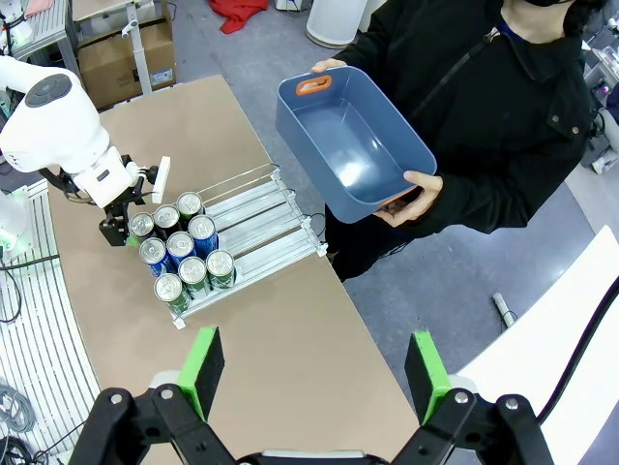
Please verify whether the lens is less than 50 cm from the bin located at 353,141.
no

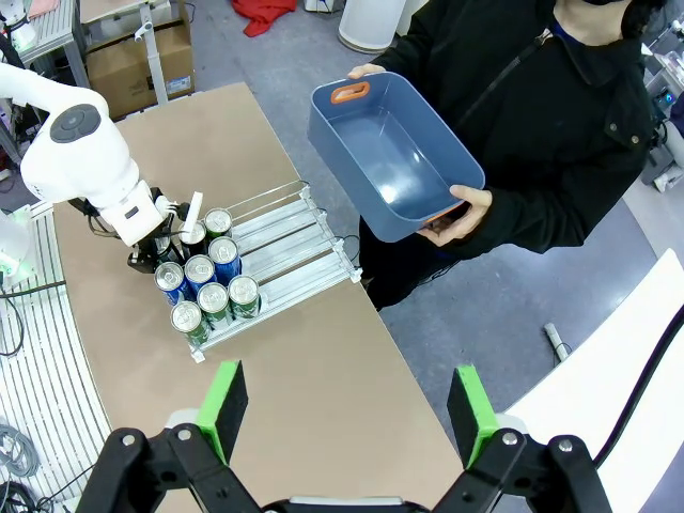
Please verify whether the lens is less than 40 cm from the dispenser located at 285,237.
no

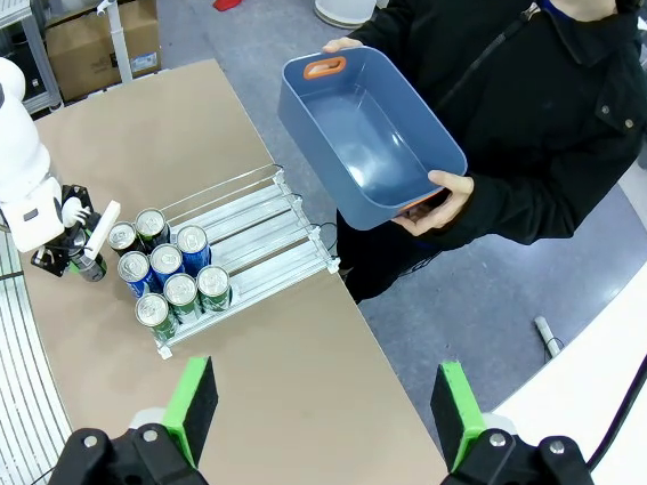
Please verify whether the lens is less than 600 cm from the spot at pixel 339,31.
yes

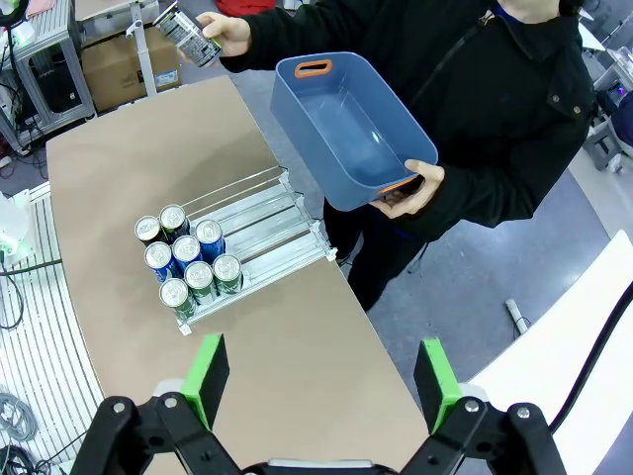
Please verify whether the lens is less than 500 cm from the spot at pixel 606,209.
yes

